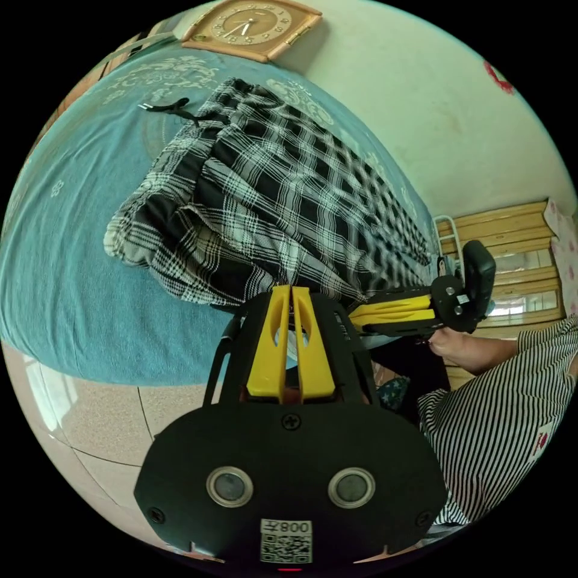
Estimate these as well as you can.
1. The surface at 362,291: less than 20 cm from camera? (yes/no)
no
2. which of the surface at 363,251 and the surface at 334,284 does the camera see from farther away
surface at 363,251
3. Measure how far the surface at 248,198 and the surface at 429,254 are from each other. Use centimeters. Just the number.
102
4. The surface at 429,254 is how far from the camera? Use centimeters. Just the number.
75
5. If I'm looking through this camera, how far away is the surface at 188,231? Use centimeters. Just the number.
12
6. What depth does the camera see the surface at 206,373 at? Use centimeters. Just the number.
14
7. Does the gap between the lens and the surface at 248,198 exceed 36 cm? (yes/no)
no
